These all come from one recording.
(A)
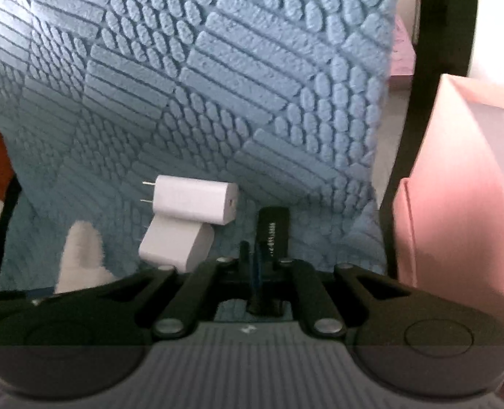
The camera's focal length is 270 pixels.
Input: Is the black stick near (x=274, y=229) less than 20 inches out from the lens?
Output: Yes.
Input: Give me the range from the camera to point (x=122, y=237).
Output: I'd estimate 8.9 inches.
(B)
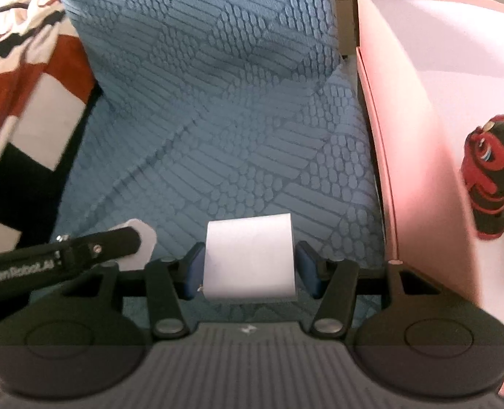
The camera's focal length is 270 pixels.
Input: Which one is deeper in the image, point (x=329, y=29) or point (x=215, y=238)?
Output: Point (x=329, y=29) is the more distant one.
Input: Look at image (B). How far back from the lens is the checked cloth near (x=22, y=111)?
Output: I'd say 9.1 inches.
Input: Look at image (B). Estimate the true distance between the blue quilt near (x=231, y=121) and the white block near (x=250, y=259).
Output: About 8.7 inches, straight-line.
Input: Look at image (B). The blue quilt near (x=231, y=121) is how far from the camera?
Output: It's about 12.0 inches away.
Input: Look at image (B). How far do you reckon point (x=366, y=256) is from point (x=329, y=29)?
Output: That's roughly 10.2 inches.
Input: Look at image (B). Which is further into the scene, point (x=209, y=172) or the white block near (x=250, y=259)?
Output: Probably point (x=209, y=172).
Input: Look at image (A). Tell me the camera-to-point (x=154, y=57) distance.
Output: Estimated at 5.3 inches.
